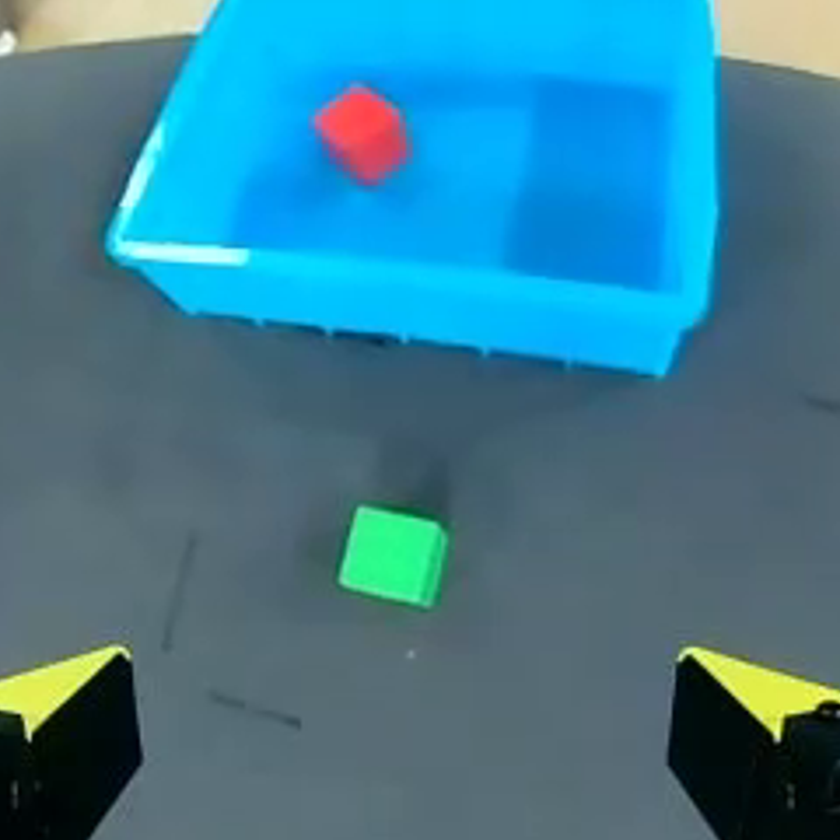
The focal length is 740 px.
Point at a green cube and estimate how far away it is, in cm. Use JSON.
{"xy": [393, 554], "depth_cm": 25.8}
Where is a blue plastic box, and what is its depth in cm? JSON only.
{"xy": [400, 313], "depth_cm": 28.1}
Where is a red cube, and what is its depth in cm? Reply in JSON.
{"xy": [362, 131], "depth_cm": 31.4}
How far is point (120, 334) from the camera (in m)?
0.35
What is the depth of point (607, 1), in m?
0.28
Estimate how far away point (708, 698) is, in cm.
9.6
